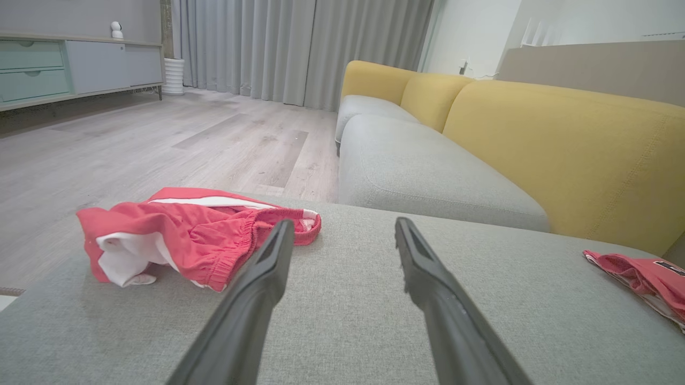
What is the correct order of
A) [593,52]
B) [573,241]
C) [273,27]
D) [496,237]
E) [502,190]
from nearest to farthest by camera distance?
[496,237], [573,241], [502,190], [593,52], [273,27]

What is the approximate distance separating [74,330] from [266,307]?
0.824 feet

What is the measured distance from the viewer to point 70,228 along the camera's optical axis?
0.806 m

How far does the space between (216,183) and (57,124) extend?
4.372 ft

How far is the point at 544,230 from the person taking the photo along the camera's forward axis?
73.4cm

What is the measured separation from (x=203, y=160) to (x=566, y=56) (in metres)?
1.906

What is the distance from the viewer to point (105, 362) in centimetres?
18.6

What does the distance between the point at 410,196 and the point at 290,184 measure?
0.838 m

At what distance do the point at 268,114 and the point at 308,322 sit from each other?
2927mm

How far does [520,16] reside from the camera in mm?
1564

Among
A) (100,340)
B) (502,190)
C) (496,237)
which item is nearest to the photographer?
(100,340)

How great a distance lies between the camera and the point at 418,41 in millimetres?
3469

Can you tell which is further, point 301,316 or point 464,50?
point 464,50

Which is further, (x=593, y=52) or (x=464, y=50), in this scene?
(x=464, y=50)

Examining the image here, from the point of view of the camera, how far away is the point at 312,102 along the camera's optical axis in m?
3.768

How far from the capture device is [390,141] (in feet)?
3.355

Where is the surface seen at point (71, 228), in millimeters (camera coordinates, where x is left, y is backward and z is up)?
(879, -807, -81)

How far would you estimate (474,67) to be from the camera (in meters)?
2.011

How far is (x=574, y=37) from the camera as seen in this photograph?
1261 mm

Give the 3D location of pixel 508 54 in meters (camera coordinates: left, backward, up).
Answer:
(-1.051, -1.603, 0.947)

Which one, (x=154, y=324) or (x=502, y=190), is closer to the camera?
(x=154, y=324)

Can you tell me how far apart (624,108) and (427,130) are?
2.879 feet

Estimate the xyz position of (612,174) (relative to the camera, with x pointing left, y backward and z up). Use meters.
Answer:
(-0.685, -0.629, 0.074)
